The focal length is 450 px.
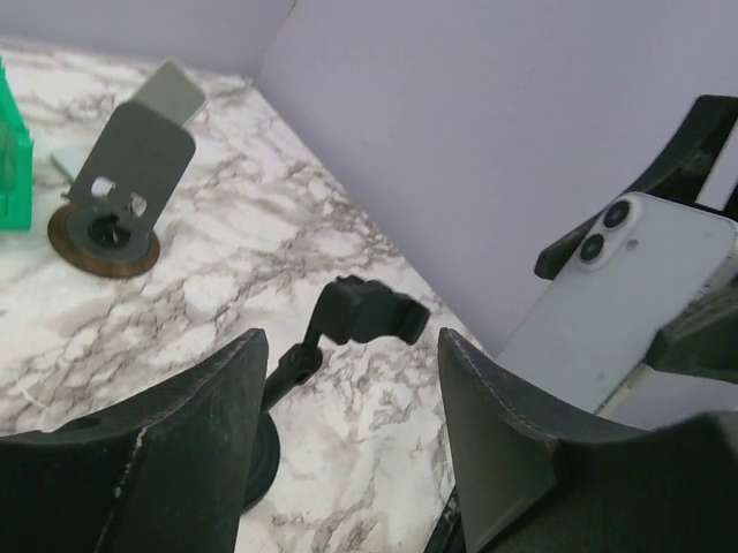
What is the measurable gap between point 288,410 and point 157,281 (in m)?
0.177

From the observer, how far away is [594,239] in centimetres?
20.7

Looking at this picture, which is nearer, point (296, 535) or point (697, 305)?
point (697, 305)

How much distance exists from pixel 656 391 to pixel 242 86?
858mm

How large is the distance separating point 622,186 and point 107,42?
73.3 cm

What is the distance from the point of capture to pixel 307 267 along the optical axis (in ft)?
1.949

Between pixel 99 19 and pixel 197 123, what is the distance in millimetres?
164

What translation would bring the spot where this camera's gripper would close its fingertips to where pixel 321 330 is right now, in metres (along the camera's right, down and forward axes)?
(-0.019, 0.005, 0.079)

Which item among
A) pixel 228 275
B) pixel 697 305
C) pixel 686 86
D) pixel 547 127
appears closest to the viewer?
pixel 697 305

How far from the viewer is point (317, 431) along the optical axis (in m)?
0.441

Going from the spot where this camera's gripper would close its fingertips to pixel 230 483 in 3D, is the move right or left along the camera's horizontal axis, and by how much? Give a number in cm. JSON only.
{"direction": "left", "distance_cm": 2.7}

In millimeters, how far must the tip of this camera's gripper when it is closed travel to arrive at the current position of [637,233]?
129

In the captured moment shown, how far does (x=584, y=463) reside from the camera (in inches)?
1.86

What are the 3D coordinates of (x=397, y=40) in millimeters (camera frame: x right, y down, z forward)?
(39, -388, 722)

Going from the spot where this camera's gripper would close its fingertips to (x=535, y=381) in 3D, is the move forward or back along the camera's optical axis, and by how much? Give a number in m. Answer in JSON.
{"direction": "forward", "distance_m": 0.054}

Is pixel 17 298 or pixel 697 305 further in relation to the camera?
pixel 17 298

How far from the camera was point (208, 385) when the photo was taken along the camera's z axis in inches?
3.74

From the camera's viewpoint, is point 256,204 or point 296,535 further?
point 256,204

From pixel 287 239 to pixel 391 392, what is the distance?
0.242 meters

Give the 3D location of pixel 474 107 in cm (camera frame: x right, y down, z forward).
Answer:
(15.7, -27.0, 69.5)

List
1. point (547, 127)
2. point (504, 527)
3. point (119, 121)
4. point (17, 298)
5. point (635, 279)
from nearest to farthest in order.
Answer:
point (504, 527) → point (635, 279) → point (17, 298) → point (119, 121) → point (547, 127)

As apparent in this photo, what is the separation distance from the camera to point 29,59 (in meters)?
0.511

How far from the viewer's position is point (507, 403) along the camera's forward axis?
0.084m

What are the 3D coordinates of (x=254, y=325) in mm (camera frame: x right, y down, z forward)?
(-124, 45, 474)

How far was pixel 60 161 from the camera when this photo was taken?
1.438ft

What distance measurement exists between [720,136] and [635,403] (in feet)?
2.024

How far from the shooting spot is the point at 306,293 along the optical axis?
56.0cm
